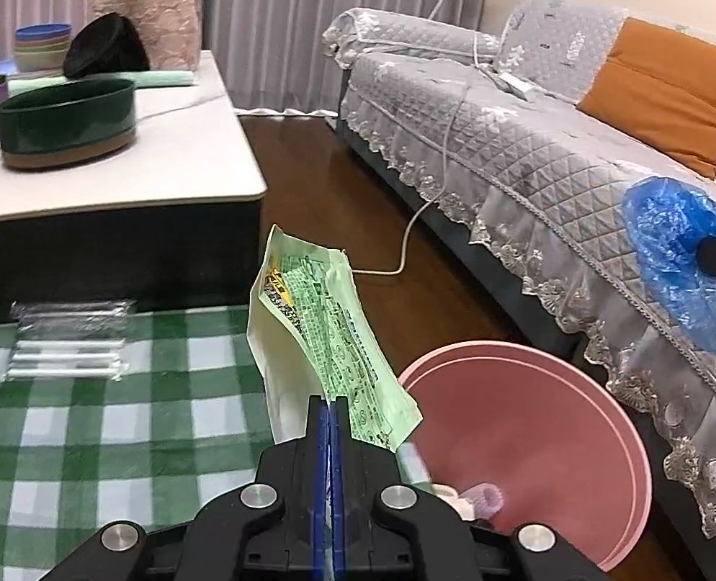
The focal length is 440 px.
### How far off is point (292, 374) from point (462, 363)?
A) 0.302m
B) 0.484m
A

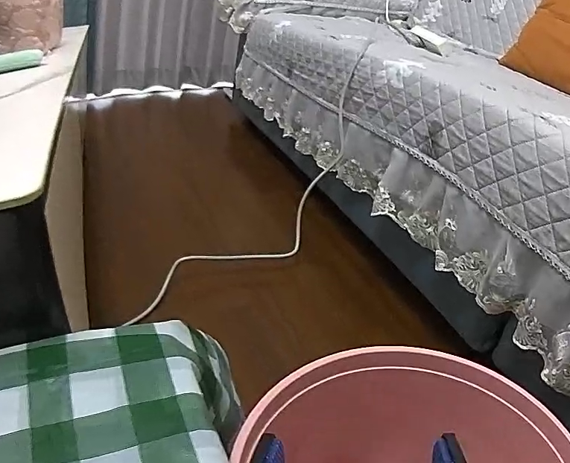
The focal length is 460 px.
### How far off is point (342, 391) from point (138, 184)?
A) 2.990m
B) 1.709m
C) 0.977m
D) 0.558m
C

